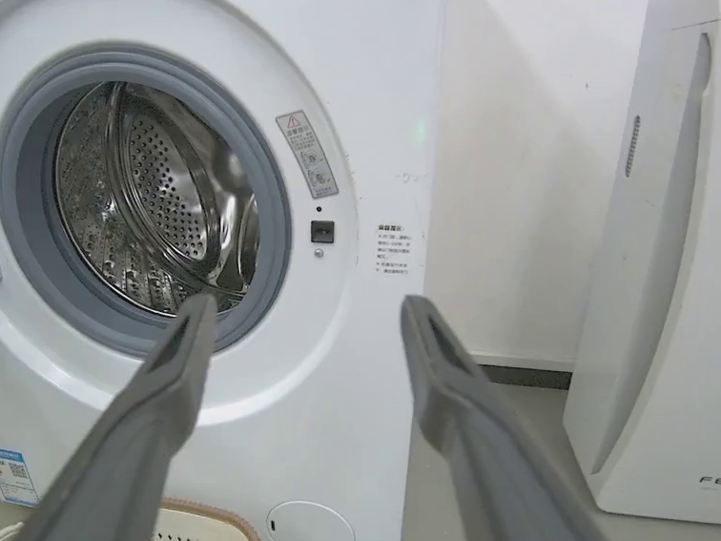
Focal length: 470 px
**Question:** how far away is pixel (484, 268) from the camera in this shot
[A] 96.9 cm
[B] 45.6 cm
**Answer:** A

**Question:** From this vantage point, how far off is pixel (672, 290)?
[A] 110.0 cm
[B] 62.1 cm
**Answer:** B

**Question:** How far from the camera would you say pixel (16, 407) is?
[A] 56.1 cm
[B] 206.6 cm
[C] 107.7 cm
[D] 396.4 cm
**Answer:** A

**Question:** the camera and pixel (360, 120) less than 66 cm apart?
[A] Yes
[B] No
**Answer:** A

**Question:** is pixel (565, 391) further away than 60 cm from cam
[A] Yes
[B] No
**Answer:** A

